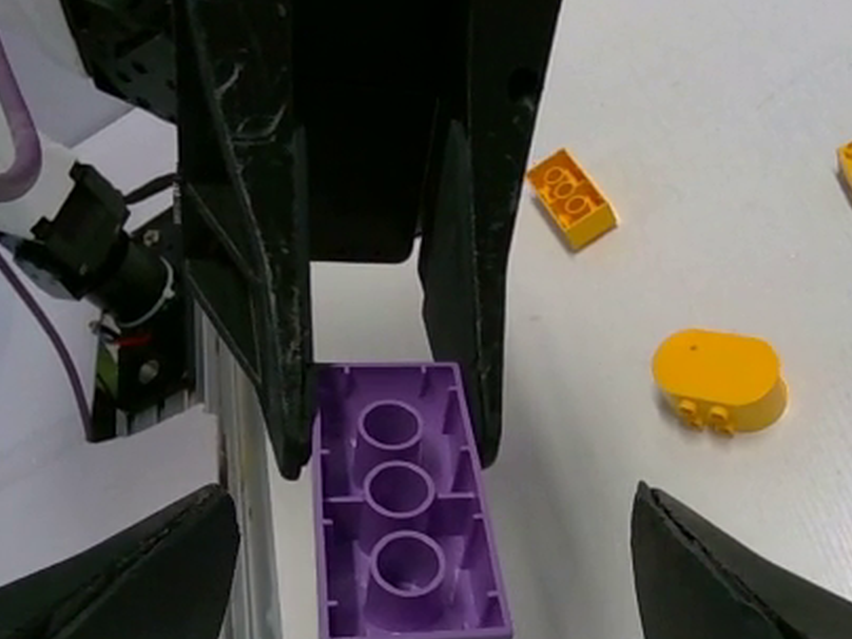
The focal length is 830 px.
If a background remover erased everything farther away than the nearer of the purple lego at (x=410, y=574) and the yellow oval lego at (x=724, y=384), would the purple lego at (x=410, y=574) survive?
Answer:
yes
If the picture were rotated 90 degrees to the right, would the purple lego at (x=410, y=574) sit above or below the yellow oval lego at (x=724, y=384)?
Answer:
above
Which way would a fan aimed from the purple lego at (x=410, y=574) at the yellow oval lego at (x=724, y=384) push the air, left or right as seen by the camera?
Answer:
right
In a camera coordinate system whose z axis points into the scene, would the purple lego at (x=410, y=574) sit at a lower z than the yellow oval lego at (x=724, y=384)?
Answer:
yes
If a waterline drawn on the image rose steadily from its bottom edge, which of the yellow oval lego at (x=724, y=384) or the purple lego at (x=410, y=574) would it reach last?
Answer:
the yellow oval lego
